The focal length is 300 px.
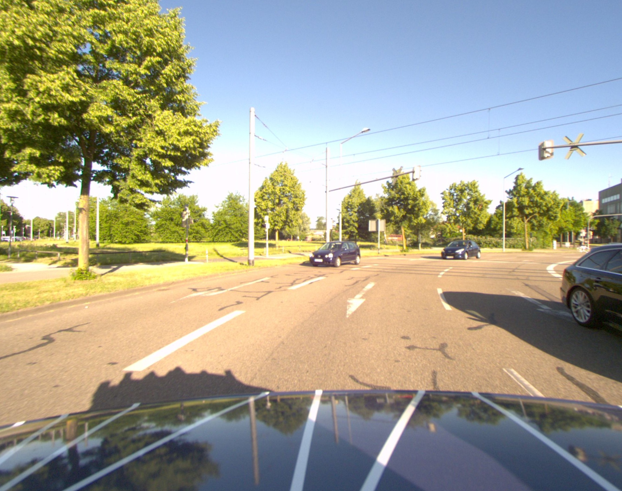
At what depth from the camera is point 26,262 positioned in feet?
61.7

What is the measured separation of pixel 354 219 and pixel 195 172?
28.3 meters

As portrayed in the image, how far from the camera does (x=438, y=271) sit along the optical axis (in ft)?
49.0

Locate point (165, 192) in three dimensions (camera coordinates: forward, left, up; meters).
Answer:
(12.09, 5.70, 2.08)

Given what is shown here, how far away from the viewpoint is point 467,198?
3657cm

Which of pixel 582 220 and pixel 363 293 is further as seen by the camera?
pixel 582 220

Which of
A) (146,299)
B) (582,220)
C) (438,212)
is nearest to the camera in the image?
(146,299)

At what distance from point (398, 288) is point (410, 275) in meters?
3.89

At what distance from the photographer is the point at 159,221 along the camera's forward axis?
5328 cm

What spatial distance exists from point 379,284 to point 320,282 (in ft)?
7.39

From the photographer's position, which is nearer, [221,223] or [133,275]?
[133,275]

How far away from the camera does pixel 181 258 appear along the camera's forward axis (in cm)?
2619

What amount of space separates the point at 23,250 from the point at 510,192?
53.8 meters

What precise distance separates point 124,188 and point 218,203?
4926 cm

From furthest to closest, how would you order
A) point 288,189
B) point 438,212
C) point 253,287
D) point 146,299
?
point 438,212
point 288,189
point 253,287
point 146,299

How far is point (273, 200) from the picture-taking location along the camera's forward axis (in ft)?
106

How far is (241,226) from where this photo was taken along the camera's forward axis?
5627 cm

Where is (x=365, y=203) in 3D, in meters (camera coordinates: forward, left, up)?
(38.23, -7.03, 5.25)

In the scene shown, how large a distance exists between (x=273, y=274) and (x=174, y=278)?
14.1ft

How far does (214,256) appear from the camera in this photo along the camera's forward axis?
93.4 feet

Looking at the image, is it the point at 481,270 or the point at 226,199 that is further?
the point at 226,199

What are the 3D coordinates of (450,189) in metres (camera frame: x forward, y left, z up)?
(39.90, -18.81, 7.41)

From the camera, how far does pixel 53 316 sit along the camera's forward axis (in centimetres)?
705
